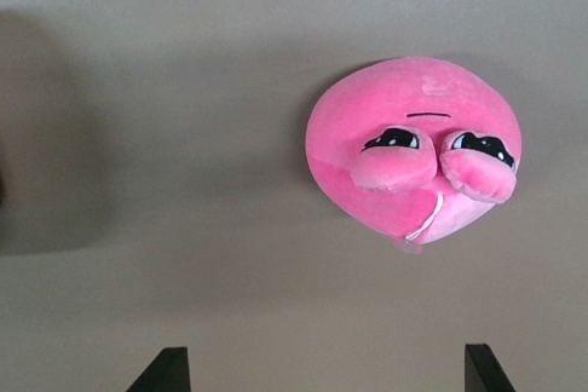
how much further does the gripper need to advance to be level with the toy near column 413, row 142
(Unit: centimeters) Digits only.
15.6
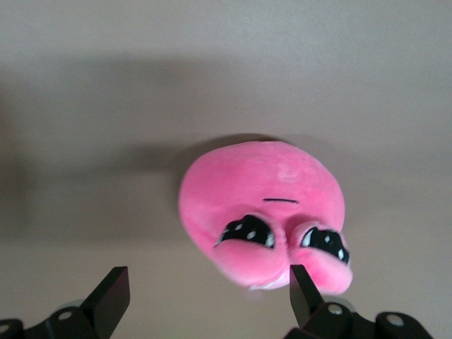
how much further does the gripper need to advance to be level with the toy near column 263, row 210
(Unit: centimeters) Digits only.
8.1
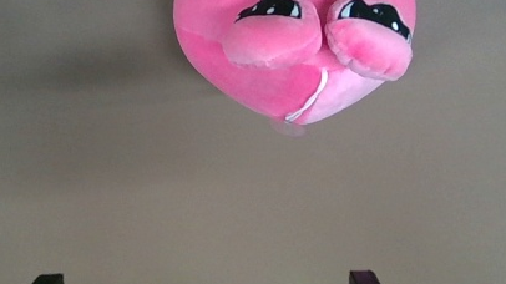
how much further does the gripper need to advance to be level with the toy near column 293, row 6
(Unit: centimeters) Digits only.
12.9
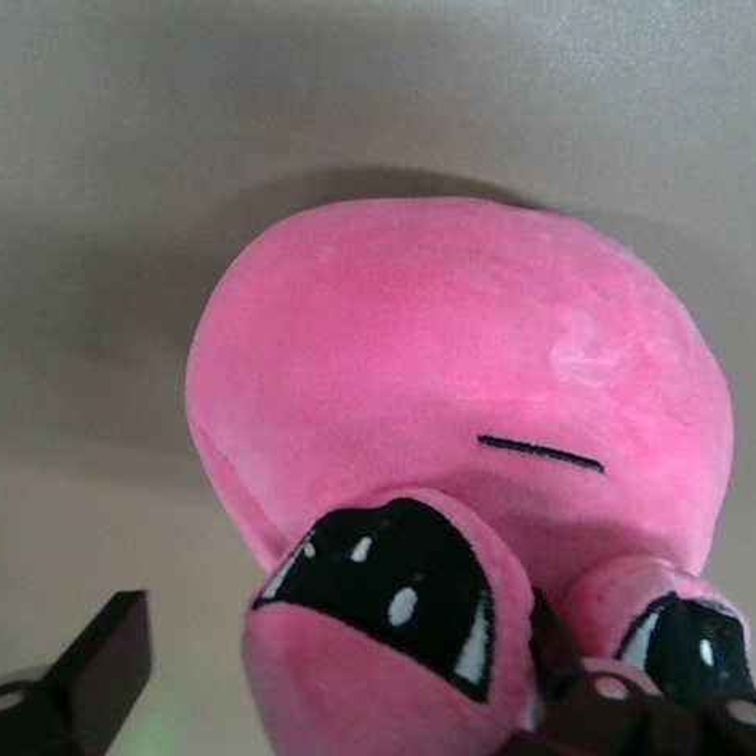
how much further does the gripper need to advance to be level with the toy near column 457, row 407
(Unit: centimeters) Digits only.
1.4
